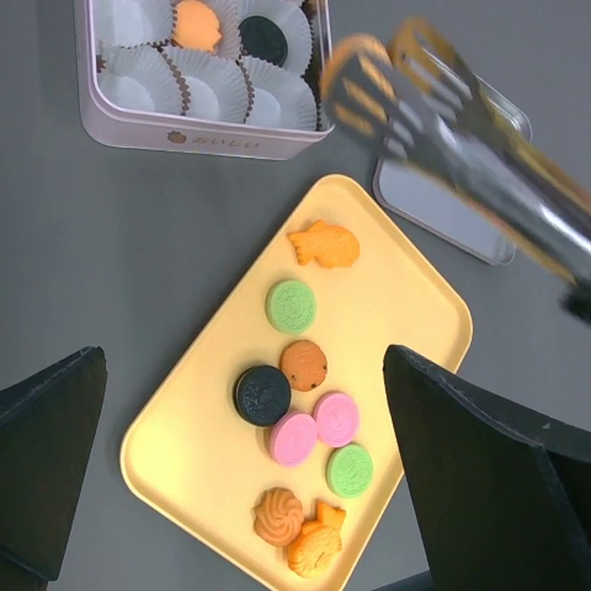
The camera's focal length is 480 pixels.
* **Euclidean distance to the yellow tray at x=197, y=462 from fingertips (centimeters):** 22.7
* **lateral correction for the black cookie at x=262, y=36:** right
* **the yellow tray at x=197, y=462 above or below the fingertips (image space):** below
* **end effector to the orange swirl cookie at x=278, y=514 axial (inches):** 1.0
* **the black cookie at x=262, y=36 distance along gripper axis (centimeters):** 32.8
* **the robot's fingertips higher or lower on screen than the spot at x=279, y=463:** higher
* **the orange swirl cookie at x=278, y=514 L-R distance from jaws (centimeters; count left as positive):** -2.8
